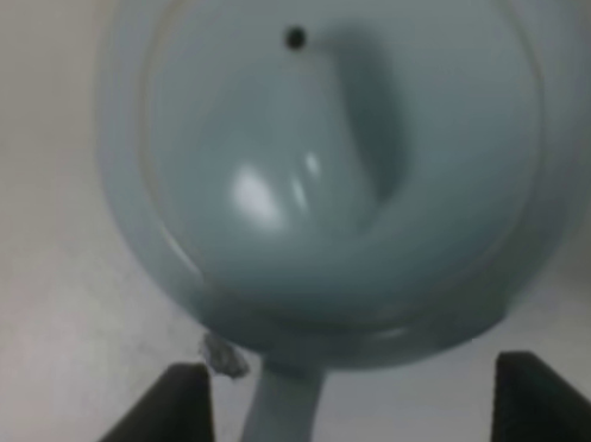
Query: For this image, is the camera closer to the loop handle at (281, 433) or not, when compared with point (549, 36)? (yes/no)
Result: No.
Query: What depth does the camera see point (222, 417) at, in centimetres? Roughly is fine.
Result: About 18 cm.
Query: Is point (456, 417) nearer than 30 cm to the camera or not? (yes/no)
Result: Yes.
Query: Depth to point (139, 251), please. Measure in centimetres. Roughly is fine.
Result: About 17 cm.
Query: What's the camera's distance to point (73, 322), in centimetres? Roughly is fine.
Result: About 18 cm.
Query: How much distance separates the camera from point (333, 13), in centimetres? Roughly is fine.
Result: About 15 cm.
